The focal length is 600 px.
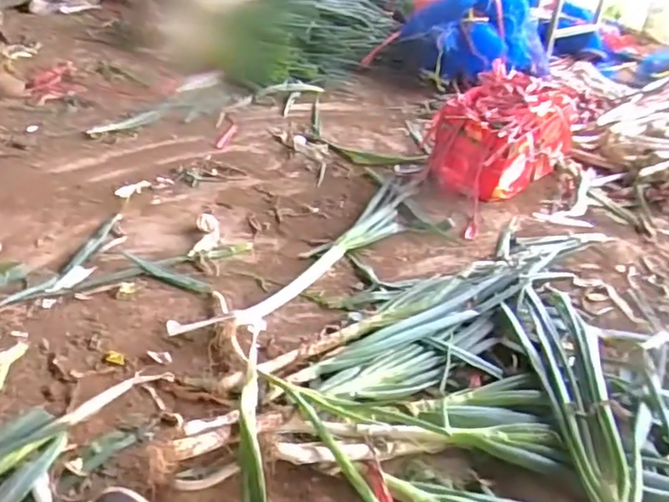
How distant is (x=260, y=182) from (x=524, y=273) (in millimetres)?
822

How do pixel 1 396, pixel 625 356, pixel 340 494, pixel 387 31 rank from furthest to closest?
pixel 387 31 > pixel 625 356 > pixel 1 396 > pixel 340 494

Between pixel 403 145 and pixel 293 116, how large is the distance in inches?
16.66

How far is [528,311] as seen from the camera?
128.8 cm

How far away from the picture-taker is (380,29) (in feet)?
9.136

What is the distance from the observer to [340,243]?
1506mm

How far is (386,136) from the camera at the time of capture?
213.2 centimetres

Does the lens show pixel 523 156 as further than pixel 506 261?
Yes

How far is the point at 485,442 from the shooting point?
1.027 m

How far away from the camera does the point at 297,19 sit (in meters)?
2.714

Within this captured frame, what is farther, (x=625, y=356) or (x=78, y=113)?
(x=78, y=113)

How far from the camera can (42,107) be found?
6.964 feet

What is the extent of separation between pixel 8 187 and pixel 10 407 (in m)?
0.838

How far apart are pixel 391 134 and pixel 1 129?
4.278 ft

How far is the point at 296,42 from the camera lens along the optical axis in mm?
2594

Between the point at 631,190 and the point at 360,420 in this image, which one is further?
the point at 631,190

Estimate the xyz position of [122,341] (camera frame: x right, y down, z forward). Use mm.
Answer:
(-424, 181, 1194)

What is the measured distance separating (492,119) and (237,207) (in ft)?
2.471

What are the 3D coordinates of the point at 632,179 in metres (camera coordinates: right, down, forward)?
(0.898, -0.216, 1.801)

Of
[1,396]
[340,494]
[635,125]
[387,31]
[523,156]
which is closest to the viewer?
[340,494]

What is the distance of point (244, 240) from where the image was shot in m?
1.522

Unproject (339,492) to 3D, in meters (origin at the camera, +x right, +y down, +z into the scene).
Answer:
(0.007, 0.383, 0.951)

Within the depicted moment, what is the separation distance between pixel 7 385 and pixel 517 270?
1.070 metres
